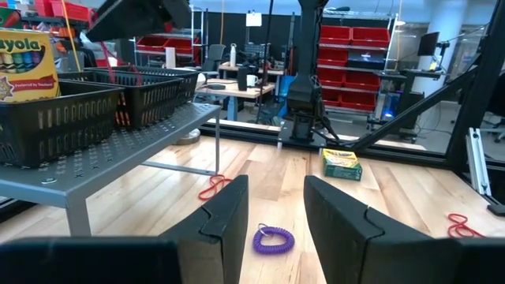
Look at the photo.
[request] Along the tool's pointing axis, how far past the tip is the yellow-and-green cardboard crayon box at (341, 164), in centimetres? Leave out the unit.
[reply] 38.1
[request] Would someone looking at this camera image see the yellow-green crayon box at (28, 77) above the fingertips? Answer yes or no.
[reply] yes
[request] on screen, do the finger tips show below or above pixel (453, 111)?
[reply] below
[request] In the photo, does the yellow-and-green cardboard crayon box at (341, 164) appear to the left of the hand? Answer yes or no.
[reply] no
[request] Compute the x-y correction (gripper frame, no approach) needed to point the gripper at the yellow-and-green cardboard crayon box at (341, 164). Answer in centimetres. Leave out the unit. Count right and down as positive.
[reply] (16.6, 16.1)
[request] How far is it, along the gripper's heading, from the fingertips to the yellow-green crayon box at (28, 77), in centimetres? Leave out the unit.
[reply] 14.0
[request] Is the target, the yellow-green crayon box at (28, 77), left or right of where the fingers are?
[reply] left
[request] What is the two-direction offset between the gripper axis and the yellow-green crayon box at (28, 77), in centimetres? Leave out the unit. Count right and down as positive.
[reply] (-21.6, -3.4)
